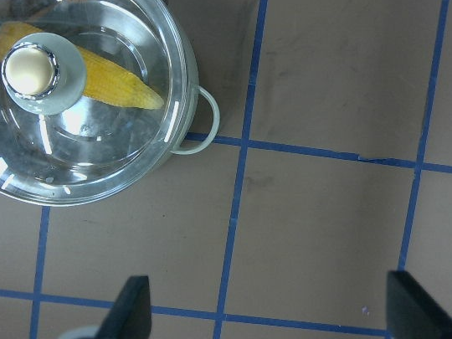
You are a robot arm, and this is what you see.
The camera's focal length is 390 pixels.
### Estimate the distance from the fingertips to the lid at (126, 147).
11.8 inches.

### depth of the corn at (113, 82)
16.0 inches.

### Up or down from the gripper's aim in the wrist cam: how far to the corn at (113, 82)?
3.7 inches up.

